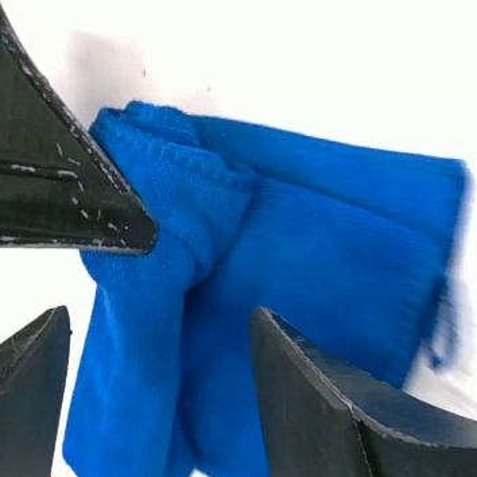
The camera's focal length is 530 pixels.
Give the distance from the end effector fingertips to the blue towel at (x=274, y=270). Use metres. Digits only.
0.058
